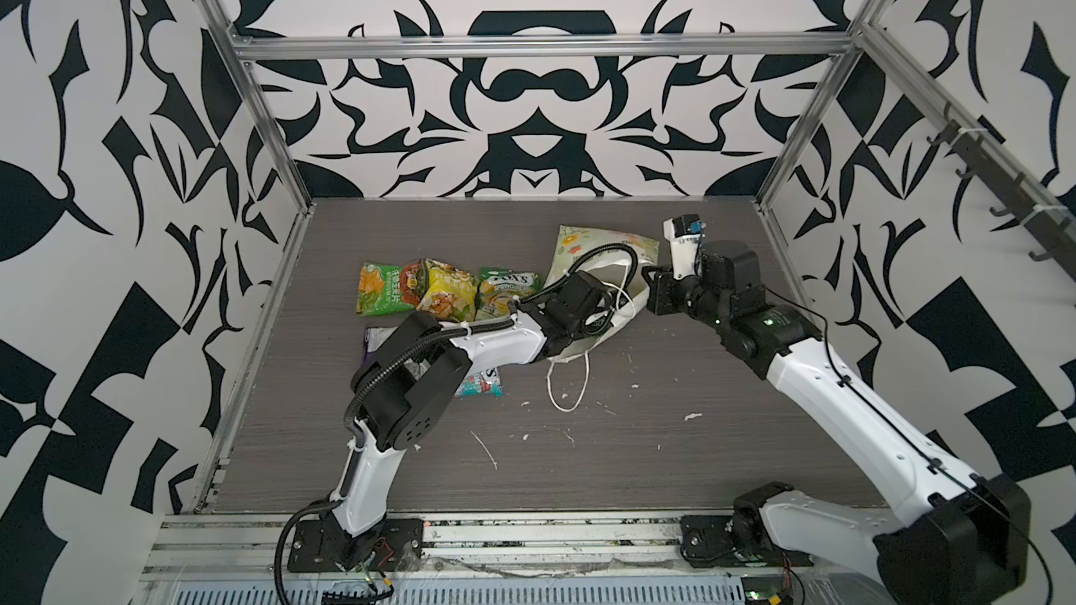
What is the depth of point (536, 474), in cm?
82.5
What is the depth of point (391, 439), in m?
0.511
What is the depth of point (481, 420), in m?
0.889
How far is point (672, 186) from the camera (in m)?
1.256
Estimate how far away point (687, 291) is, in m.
0.683
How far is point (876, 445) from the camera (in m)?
0.451
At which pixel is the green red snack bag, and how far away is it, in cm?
(383, 289), 102.1 cm
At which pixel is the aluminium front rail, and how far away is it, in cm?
(841, 546), 52.3 cm
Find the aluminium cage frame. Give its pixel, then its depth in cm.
(1060, 246), 55.8 cm
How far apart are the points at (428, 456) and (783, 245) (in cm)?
96.4
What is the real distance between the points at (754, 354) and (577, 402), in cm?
35.0
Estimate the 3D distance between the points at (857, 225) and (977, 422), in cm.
38.8
